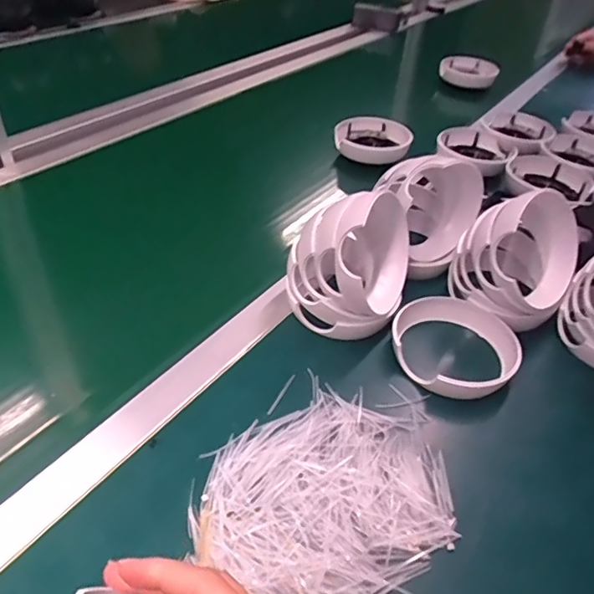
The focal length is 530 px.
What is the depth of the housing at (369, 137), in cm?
83.3
